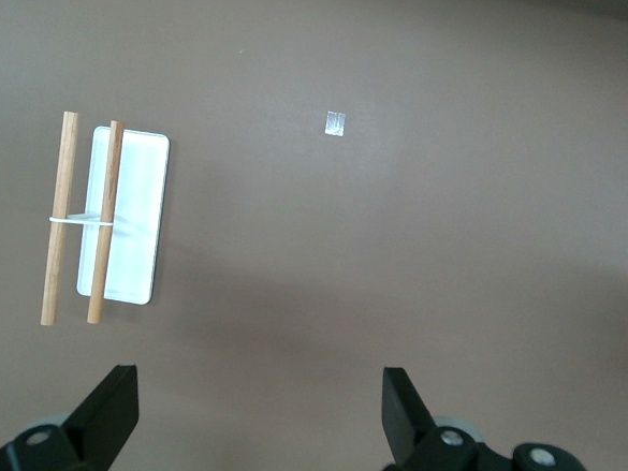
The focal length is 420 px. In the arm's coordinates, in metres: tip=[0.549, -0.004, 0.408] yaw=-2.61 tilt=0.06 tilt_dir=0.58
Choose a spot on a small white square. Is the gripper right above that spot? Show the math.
Small white square: pixel (335, 119)
Where the gripper would land: (297, 236)
Offset right in the image ≈ 0.053 m
Offset up in the image ≈ 0.157 m
Image right, in the arm's axes = (cos(yaw), sin(yaw)) = (cos(-2.61), sin(-2.61)) = (-0.862, -0.507)
Image up, in the arm's axes = (-sin(yaw), cos(yaw)) = (0.507, -0.862)
Move = offset right * image right + offset up * image up = 0.053 * (-0.862, -0.507) + 0.157 * (0.507, -0.862) = (0.034, -0.162) m
Target = tip + move = (0.549, -0.004) + (0.034, -0.162) = (0.583, -0.166) m
Length of the move = sqrt(0.034^2 + (-0.162)^2) = 0.166 m
Lined up (within 0.02 m)? 0.166 >= 0.02, so no
